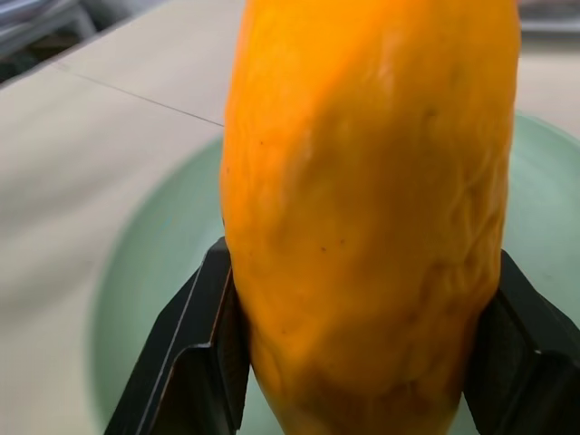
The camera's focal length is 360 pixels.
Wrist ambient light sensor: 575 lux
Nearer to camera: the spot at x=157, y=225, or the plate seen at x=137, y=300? plate seen at x=137, y=300
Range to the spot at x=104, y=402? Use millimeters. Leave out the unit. 114
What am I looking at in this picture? Black gripper fingers are holding a glossy orange-yellow item that looks like a fruit or vegetable, with a pale green plate on a light tabletop behind it.
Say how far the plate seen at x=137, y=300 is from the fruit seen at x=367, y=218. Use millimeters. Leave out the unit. 122
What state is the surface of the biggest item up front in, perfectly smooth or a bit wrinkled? Its shiny surface is a bit wrinkled and dented.
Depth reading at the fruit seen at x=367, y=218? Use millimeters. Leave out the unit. 52
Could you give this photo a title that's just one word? Grasped
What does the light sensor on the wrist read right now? 575 lux
